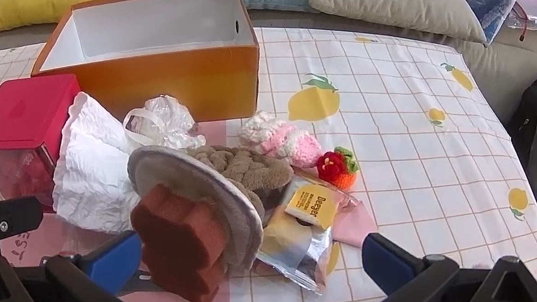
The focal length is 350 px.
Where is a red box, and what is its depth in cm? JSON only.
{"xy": [14, 141], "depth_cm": 27.8}
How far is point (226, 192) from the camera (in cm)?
23.3
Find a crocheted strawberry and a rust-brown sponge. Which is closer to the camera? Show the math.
Crocheted strawberry: at (338, 168), depth ≈ 36.1 cm
Rust-brown sponge: at (182, 234), depth ≈ 23.4 cm
Depths: 23.4 < 36.1
Closer: rust-brown sponge
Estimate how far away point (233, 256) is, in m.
0.273
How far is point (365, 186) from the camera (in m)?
0.400
